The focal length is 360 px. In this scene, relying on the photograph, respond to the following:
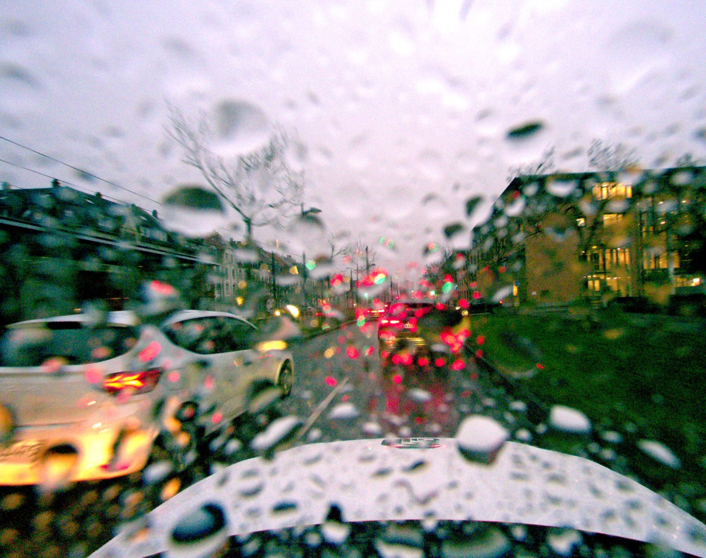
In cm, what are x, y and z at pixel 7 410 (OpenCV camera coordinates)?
(-201, 78, 240)

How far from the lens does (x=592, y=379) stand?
5011mm

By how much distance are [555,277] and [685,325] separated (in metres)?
27.1

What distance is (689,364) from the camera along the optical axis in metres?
5.40

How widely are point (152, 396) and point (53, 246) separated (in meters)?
4.33

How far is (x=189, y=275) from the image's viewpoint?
937cm

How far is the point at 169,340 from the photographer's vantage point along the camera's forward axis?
10.6 feet

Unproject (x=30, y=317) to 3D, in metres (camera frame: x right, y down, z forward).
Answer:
(-2.22, 0.28, 2.86)

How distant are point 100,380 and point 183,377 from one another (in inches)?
32.8

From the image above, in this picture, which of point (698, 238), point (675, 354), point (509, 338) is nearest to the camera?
point (675, 354)

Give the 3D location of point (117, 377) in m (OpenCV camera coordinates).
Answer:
(-1.63, 0.70, 2.77)

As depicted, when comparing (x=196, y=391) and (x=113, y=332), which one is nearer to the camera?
(x=113, y=332)

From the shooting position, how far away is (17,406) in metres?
2.39

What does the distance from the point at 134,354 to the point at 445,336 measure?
6542mm

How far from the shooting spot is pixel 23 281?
5625mm

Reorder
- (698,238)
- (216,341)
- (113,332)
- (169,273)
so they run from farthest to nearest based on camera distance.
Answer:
(698,238), (169,273), (216,341), (113,332)

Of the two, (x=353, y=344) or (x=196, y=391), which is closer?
(x=196, y=391)

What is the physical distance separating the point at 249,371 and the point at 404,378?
445 centimetres

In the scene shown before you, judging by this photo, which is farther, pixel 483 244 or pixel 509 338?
pixel 483 244

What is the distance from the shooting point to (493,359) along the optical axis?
7.67 metres

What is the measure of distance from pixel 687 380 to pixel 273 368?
6.08m

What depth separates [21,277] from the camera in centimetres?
552

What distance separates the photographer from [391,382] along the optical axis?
8.11m
